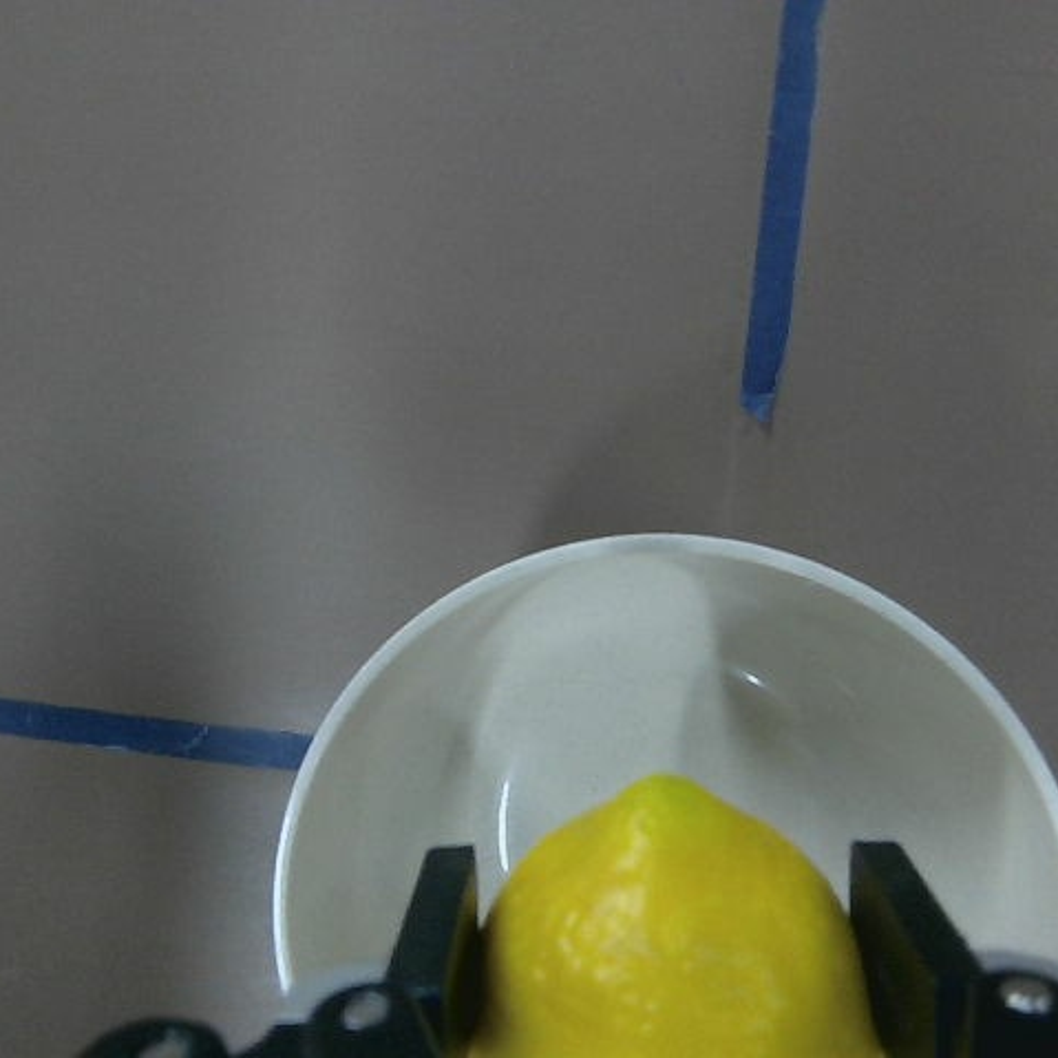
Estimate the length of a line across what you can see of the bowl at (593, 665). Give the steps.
Real size ≈ 14.4 cm
Edge pixels: (304, 764), (1044, 758)
Apparent size = √((1044 - 304)² + (764 - 758)²) = 740 px
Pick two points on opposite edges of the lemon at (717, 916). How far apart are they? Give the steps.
Real size ≈ 5.2 cm
Edge pixels: (489, 916), (844, 916)
Apparent size = 844 - 489 = 355 px
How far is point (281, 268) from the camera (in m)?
0.262
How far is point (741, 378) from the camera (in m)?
0.251
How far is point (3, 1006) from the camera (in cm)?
28.8
